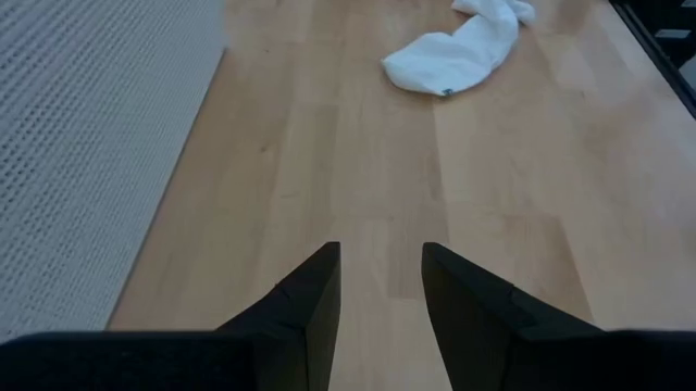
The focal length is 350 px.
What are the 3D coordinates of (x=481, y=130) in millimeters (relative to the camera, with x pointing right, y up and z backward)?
(116, 60, -312)

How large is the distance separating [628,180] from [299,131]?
10.81 inches

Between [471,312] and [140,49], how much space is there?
235 millimetres

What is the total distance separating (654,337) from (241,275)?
221 mm

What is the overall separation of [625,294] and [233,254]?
26.1 cm

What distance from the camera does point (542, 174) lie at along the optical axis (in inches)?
11.24

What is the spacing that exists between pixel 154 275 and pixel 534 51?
423 mm

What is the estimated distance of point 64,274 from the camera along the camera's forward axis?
166mm

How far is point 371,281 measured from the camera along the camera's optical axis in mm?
229

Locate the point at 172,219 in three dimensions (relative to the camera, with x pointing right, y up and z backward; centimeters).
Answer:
(-12.7, -1.5, -25.0)

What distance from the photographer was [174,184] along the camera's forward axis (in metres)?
0.27

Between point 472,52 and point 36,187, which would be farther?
point 472,52

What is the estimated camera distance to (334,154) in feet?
0.95

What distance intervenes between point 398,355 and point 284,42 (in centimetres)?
32.9

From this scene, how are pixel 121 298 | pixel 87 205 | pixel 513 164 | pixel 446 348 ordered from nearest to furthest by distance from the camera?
pixel 446 348
pixel 87 205
pixel 121 298
pixel 513 164

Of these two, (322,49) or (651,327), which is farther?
(322,49)

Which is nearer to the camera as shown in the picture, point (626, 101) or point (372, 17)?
point (626, 101)

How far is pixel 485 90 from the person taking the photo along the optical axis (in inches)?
13.52

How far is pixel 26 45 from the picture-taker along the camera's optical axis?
136 mm

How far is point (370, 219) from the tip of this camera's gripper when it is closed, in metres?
0.15

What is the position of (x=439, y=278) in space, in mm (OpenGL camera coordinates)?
(23, -20, -89)

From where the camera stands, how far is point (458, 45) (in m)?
0.34

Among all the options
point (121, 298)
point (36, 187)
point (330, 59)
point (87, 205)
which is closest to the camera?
point (36, 187)

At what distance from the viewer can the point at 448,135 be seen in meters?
0.31

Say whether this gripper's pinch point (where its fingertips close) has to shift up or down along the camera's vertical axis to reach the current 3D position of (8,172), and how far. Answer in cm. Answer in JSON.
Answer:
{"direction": "up", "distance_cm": 2.9}

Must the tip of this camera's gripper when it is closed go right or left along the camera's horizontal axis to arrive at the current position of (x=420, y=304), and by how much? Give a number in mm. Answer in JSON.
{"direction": "right", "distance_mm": 34}

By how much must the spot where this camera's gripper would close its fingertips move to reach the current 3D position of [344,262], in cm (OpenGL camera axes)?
(-1.4, -2.4, -12.7)
